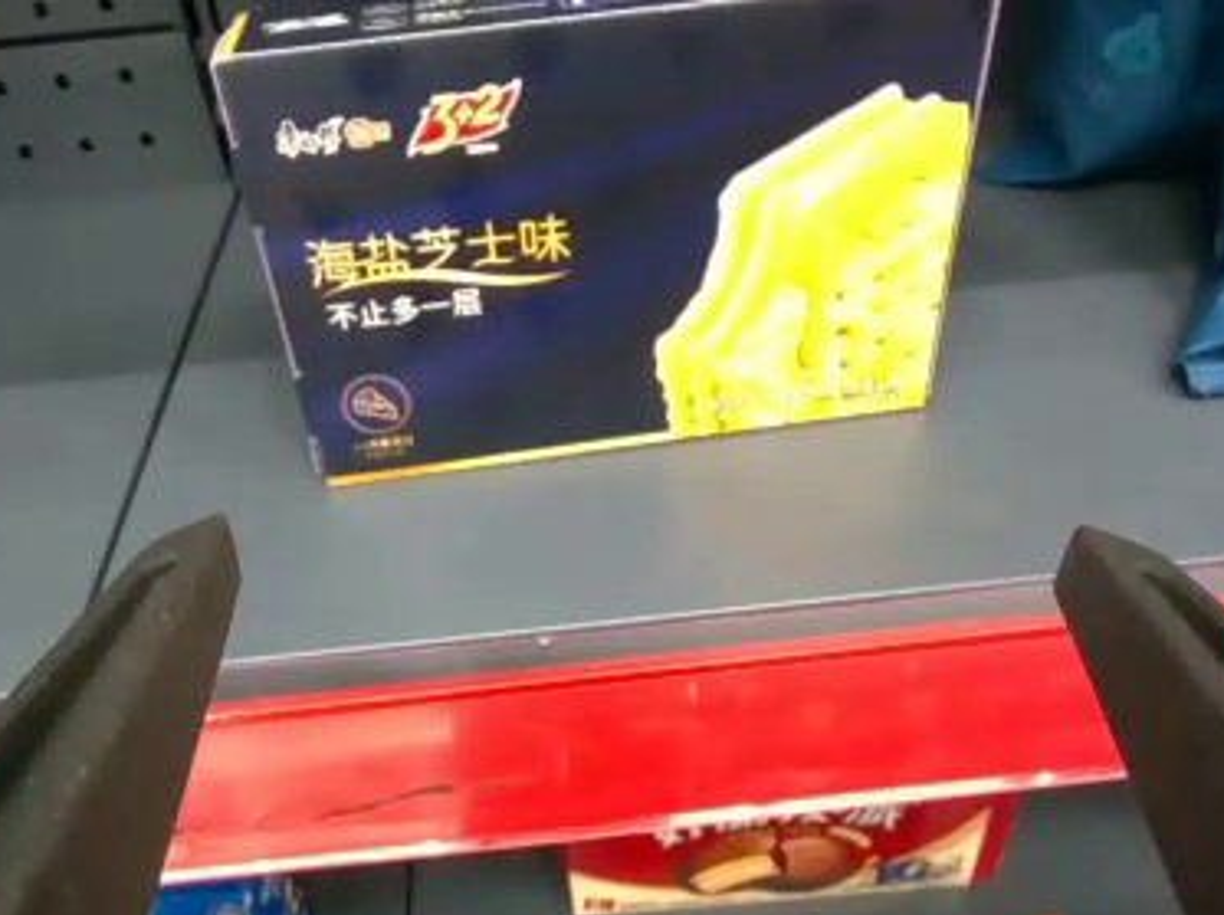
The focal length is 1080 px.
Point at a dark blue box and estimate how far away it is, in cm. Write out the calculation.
Position in the image: (602, 227)
Edges: (260, 242), (956, 242)
Span in pixels = 956 - 260 = 696 px
Physical span ~ 17.1 cm
Distance = focal length * physical span / span in pixels = 1080 * 17.1 / 696 = 26.5 cm
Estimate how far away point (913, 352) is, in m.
0.286
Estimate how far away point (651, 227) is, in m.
0.261
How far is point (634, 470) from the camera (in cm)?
28.3
